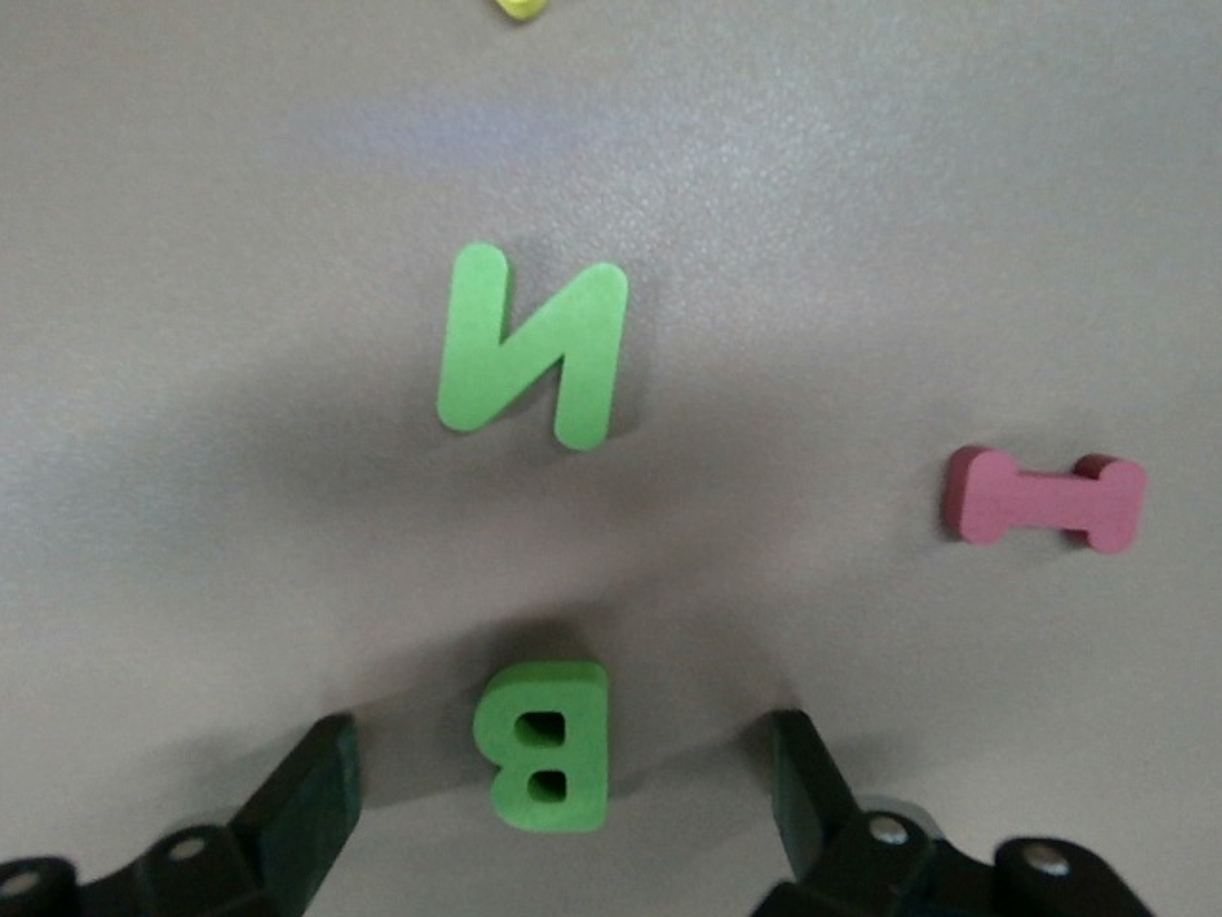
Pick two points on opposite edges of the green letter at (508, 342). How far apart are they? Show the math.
Actual span ≈ 2.9 cm
Opposite edges: (448, 334), (618, 359)
Span in the image = √((618 − 448)² + (359 − 334)²) = 172 px
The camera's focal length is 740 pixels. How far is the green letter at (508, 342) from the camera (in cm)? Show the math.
Distance = focal length × actual span / span in the image = 740 × 2.9 / 172 = 12.5 cm
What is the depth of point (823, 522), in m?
0.138
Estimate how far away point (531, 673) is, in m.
0.138
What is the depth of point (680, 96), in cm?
12.5
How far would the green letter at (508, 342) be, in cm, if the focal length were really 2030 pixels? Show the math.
Distance = focal length × actual span / span in the image = 2030 × 2.9 / 172 = 34.2 cm
